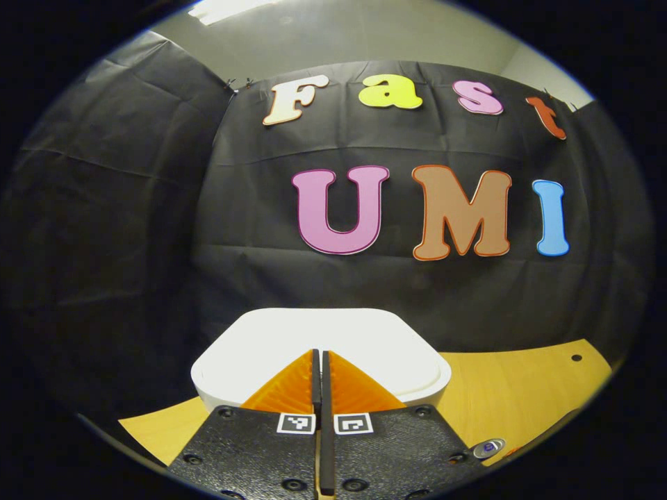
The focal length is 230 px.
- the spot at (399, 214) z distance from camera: 59 cm.
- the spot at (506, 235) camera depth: 50 cm.
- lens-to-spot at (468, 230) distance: 53 cm.
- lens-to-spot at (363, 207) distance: 62 cm.
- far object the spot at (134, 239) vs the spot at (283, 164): The spot at (283, 164).
